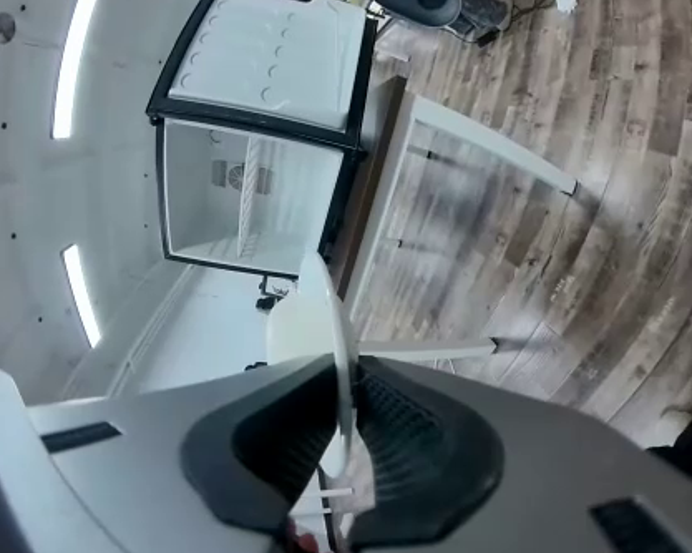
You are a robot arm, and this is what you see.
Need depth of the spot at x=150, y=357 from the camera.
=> roughly 3824 millimeters
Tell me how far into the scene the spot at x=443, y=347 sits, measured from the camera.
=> roughly 897 millimeters
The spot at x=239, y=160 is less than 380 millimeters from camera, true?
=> no
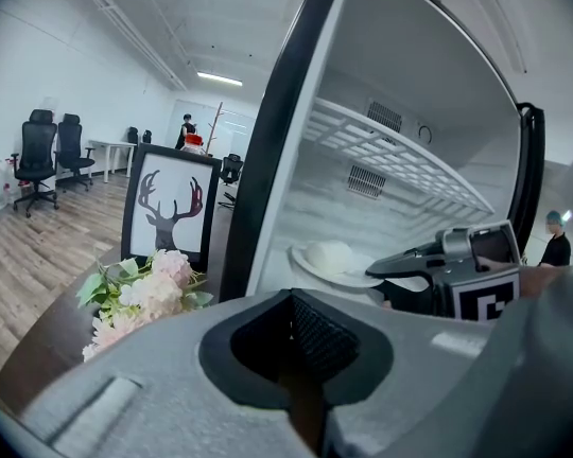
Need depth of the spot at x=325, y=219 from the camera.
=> roughly 330 millimeters
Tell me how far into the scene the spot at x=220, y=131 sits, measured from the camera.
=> roughly 3317 millimeters
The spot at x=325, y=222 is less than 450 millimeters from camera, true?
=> yes
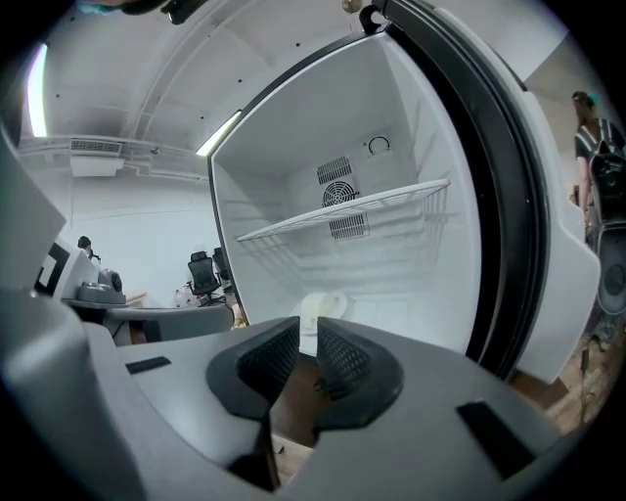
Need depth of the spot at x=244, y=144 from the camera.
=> roughly 249 millimeters
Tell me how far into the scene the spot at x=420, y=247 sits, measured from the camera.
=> roughly 277 millimeters
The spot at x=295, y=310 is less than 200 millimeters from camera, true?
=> no
